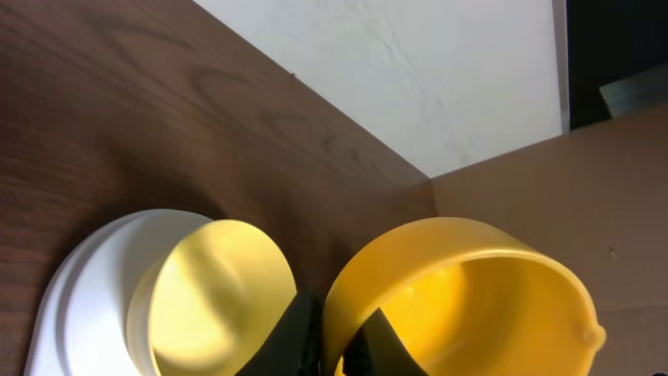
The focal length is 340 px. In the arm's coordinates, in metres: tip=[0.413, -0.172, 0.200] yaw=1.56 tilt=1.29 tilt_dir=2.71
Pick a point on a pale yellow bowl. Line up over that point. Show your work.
Pale yellow bowl: at (212, 298)
Where the gripper would land: (60, 357)
Gap right in the picture ~ 0.078 m
Gap up in the picture ~ 0.051 m
Picture right, in the arm's axes = (cos(yaw), sin(yaw)) = (cos(1.56), sin(1.56)) = (0.011, 1.000)
Picture up, in the arm's axes = (-sin(yaw), cos(yaw)) = (-1.000, 0.011)
Move = gap right * picture right + gap up * picture up = 0.078 * (0.011, 1.000) + 0.051 * (-1.000, 0.011) = (-0.050, 0.079) m
New position = tip + move = (0.413, -0.172) + (-0.050, 0.079) = (0.363, -0.093) m
Length of the move = sqrt((-0.050)**2 + 0.079**2) = 0.093 m
Lined up before the move (within 0.02 m)? 0.093 >= 0.02, so no
